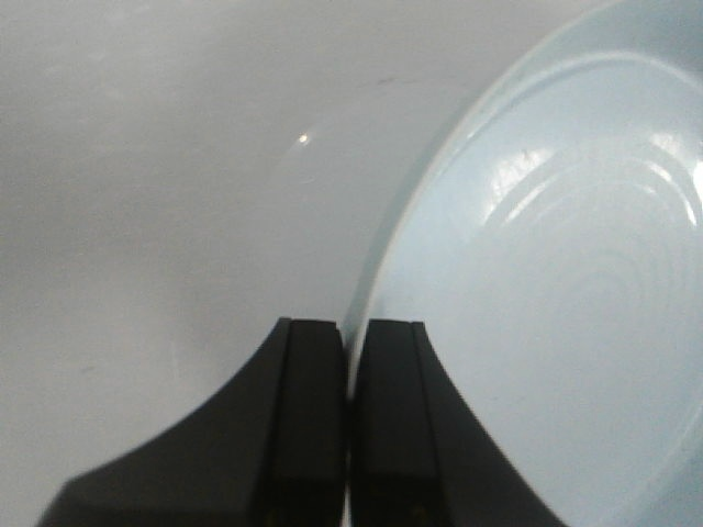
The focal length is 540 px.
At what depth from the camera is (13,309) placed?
15.8 centimetres

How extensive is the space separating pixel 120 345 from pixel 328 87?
105mm

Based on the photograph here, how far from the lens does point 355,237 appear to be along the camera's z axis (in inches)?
7.38

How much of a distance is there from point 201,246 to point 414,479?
11.8 centimetres

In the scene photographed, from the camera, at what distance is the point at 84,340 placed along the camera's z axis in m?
0.165

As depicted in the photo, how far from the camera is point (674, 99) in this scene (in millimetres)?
152

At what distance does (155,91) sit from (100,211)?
3.9cm

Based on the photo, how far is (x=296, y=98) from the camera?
0.175 m

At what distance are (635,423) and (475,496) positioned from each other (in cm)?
13.3

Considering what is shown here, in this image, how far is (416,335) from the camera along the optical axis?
0.111m

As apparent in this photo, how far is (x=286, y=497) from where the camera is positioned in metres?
0.073

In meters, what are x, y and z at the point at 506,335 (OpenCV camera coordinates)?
(0.044, 0.028, 0.154)

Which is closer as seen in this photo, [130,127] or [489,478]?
[489,478]

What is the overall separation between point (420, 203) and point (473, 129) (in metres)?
0.026

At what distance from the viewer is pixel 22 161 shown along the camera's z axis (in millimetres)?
153

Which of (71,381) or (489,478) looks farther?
(71,381)

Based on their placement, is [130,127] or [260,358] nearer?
[260,358]

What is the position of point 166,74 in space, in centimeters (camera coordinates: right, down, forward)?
(-5.6, -4.9, 16.2)

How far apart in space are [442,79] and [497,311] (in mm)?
86

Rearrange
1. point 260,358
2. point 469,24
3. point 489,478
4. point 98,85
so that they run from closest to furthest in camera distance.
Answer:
point 489,478 < point 260,358 < point 98,85 < point 469,24

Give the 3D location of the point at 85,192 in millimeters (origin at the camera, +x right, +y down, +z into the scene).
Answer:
(-79, -14, 159)

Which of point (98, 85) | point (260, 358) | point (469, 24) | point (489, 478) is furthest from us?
point (469, 24)

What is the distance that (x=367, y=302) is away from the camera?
15.5 centimetres
